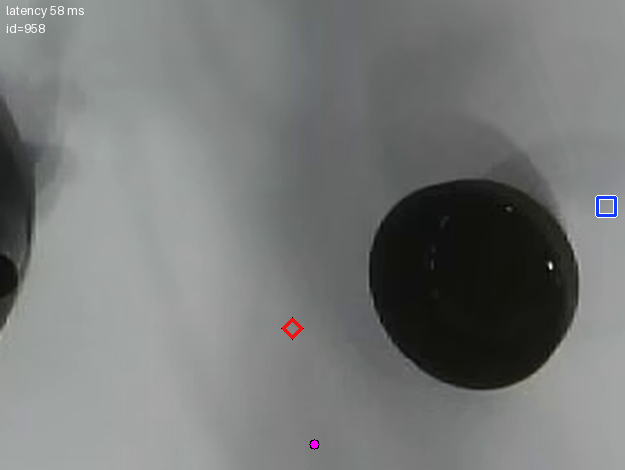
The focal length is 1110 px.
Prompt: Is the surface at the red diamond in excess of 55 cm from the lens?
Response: no

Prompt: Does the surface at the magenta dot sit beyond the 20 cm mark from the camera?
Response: yes

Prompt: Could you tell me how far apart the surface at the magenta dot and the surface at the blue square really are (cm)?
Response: roughly 10.6 cm

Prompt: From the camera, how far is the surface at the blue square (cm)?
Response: That's 28.5 cm.

